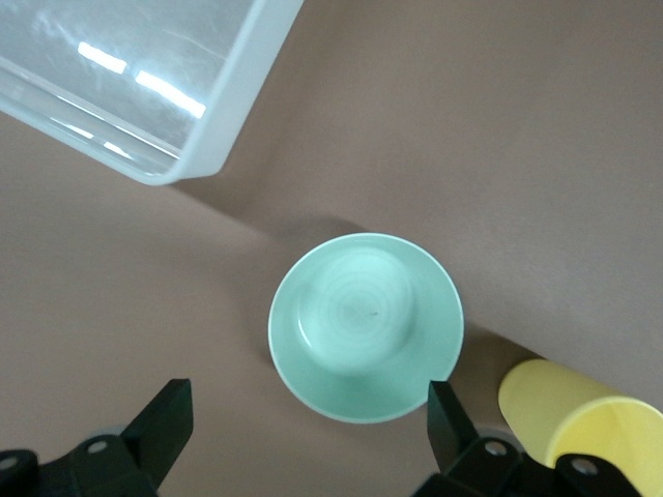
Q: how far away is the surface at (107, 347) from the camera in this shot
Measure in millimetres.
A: Depth: 279 millimetres.
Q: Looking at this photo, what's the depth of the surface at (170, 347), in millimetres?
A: The surface at (170, 347) sits about 281 millimetres away.
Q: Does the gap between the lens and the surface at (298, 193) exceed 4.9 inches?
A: Yes
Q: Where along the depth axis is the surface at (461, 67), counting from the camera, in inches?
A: Estimated at 10.6 inches.
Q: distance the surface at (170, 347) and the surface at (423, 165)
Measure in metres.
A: I get 0.217 metres.
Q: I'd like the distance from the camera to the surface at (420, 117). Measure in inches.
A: 10.7 inches, roughly.
